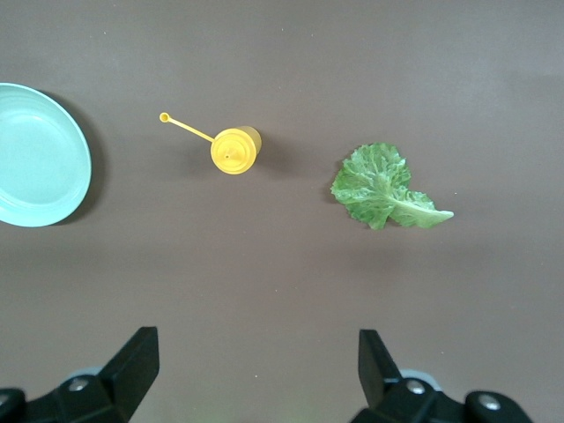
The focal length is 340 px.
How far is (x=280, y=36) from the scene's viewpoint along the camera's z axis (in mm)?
455

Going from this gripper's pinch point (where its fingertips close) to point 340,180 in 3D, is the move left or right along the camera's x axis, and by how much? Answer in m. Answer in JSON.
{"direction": "right", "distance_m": 0.093}

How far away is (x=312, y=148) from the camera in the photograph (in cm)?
49.5

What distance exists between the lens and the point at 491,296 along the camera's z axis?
1.835ft

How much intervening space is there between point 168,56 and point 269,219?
0.877 feet

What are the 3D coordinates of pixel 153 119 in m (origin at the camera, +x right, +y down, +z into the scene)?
(-0.185, -0.133, 0.482)

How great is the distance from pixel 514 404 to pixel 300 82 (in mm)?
444

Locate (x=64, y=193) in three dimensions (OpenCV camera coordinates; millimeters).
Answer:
(-326, -29, 502)

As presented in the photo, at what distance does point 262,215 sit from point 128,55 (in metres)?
0.288

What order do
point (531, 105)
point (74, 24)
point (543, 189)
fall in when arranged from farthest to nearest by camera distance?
point (543, 189) > point (531, 105) > point (74, 24)

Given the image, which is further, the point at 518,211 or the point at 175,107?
the point at 518,211

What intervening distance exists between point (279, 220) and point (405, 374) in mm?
362

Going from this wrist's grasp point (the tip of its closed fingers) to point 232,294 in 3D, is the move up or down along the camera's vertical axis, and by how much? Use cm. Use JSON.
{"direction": "down", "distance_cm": 7.3}

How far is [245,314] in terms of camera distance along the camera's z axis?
1.853 ft

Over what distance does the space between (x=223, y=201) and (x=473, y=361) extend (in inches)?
20.21

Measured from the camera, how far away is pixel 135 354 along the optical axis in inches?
4.97

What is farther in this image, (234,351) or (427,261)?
(234,351)

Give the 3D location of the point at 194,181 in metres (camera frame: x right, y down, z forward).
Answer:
(-0.133, -0.047, 0.506)

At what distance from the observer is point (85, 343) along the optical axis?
578mm

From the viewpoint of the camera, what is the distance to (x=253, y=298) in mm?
557

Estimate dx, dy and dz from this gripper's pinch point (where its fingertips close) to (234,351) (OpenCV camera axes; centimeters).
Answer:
(-7.4, 17.8, 42.0)

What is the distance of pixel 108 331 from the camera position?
1.879 feet

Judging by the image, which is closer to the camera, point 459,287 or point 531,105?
point 531,105

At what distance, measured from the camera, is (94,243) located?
531 mm

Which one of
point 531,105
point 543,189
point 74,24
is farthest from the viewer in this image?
point 543,189

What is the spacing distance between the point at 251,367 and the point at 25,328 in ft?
1.273

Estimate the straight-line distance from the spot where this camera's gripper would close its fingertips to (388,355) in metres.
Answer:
0.063
